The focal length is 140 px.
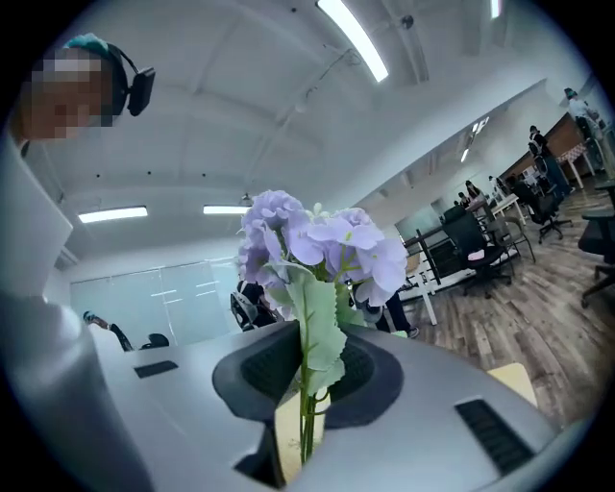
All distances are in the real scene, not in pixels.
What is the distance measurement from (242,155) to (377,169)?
284.0 centimetres

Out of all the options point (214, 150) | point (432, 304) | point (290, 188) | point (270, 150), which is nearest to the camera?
point (432, 304)

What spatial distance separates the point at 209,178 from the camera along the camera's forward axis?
2.66 meters

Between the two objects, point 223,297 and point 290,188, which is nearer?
point 223,297

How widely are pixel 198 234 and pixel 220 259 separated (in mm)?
900

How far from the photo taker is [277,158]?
9.874 feet

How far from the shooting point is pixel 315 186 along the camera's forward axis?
3916mm

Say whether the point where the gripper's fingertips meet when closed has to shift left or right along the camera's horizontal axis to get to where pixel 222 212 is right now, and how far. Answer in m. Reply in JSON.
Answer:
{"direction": "left", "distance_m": 1.721}

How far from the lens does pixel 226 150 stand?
7.621ft

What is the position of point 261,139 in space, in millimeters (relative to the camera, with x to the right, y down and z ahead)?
(-975, -2187, 2454)

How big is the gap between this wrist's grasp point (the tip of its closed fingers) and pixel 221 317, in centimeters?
362.4

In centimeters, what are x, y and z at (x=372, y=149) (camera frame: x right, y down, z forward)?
(135.9, -217.8, 270.1)

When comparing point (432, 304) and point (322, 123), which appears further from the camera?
point (322, 123)

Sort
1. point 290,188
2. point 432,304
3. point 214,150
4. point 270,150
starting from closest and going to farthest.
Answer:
point 432,304
point 214,150
point 270,150
point 290,188

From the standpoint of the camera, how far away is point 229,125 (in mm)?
1903

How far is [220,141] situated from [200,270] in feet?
9.20

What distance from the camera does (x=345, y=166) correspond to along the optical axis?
3.20m

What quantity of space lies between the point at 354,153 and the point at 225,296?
4522 mm

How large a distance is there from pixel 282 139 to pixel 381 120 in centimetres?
220.4

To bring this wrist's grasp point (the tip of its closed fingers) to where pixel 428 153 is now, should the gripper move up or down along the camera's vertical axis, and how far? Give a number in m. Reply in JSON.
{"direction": "up", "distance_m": 1.810}

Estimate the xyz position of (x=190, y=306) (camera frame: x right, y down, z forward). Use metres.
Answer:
(-2.547, 1.226, 2.475)

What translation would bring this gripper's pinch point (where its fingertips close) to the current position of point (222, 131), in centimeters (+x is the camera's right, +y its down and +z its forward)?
(-155.3, -213.9, 183.2)

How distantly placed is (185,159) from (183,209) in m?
1.38

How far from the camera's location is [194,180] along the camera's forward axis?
97.19 inches

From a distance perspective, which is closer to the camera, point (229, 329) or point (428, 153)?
point (428, 153)

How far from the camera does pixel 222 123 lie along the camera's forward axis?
5.940 feet

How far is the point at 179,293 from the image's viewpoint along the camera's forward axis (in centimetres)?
242.9
